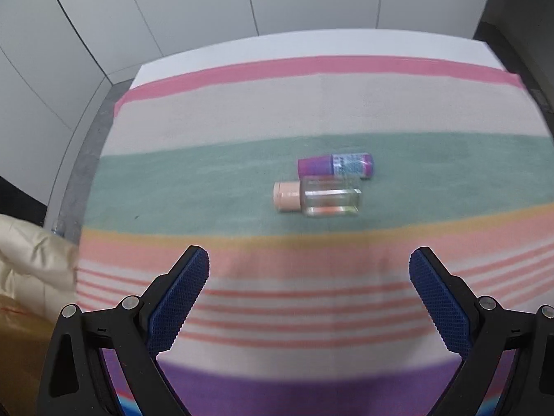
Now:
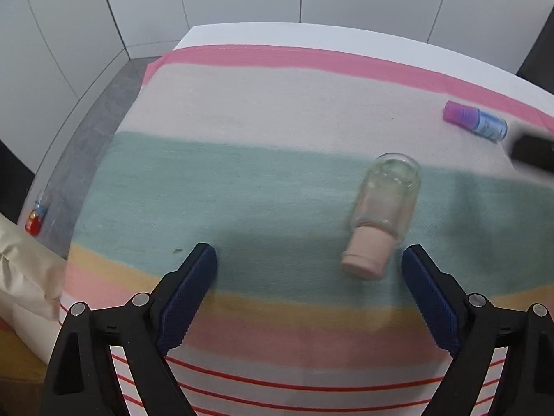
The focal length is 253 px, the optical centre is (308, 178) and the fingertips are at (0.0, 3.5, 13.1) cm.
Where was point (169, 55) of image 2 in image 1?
[128, 94]
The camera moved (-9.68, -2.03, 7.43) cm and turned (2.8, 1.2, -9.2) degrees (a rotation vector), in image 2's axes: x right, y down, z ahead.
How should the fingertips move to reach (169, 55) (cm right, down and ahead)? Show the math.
In image 1: (128, 94)
Lens distortion: too large to triangulate
Estimated depth ≈ 19.9 cm
Right of the camera ≈ -13.5 cm
Down from the camera ≈ -12.0 cm
From the fingertips = (right, down, depth) - fingertips = (-13.5, -12.0, 19.9) - (0.0, 3.5, 13.1) = (-13.5, -15.5, 6.8) cm
Would the fingertips close on that exact spot? no
